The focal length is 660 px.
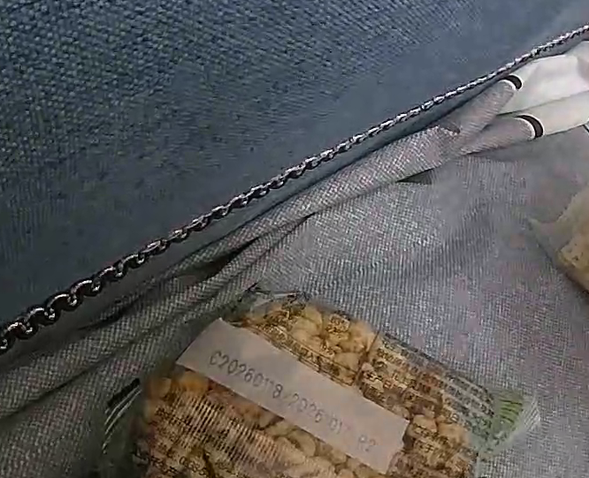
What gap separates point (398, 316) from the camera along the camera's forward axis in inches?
8.12

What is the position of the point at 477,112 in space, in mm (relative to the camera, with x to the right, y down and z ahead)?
(66, -47, 231)

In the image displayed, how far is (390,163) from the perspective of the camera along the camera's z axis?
21.5cm

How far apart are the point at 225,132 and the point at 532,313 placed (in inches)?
5.53

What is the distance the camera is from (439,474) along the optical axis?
134 mm

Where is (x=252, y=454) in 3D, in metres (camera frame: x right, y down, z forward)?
(-0.009, 0.044, 0.129)

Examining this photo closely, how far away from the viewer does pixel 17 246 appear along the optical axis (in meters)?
0.107

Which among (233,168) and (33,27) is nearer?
(33,27)

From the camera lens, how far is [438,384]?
14.8 cm

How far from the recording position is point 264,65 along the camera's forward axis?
114mm

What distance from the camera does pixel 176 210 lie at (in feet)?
0.477

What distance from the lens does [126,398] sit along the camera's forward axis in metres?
0.158

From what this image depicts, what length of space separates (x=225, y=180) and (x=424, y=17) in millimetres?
59

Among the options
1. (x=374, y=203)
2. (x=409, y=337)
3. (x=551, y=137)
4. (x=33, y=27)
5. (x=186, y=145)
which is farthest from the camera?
(x=551, y=137)

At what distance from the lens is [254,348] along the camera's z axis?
0.470ft

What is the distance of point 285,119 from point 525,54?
0.136 meters

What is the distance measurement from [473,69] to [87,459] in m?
0.164

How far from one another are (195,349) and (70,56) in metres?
0.079

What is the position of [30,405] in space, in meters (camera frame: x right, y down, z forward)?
(-0.067, 0.041, 0.154)

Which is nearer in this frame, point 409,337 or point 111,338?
point 111,338

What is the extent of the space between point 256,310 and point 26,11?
0.317ft

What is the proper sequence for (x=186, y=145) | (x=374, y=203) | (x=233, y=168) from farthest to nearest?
(x=374, y=203) > (x=233, y=168) > (x=186, y=145)

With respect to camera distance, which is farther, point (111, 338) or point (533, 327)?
point (533, 327)
